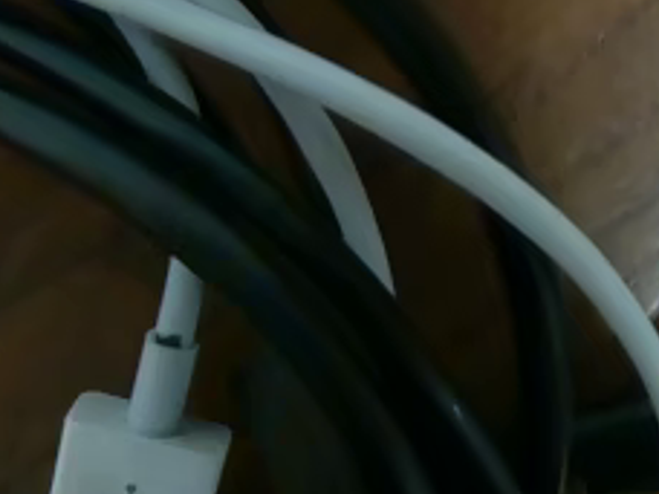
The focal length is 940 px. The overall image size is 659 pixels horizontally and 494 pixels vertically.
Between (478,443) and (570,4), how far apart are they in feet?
0.133

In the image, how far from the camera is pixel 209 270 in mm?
72

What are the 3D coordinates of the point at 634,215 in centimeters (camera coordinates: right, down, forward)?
(3.0, -0.3, 8.8)

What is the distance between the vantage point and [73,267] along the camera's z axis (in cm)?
9.8

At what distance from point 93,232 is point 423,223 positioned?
0.032 m

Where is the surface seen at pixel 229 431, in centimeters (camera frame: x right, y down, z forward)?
(-1.0, 1.9, 9.8)

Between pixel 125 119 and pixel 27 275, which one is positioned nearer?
pixel 125 119

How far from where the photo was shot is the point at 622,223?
0.291ft

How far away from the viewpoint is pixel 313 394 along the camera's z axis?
0.073 m

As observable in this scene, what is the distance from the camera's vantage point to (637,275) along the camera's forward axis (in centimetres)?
9.0

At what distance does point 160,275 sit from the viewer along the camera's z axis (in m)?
0.097

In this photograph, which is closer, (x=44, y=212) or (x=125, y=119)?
(x=125, y=119)

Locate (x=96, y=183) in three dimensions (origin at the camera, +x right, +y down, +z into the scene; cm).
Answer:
(-1.7, -0.4, 7.3)

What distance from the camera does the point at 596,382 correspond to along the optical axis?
9.2cm

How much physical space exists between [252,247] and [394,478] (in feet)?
0.069

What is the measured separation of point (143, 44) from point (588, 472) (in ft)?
0.188

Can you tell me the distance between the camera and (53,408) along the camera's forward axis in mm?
102

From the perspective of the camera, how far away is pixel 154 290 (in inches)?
3.83

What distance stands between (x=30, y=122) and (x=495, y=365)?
4.8 cm
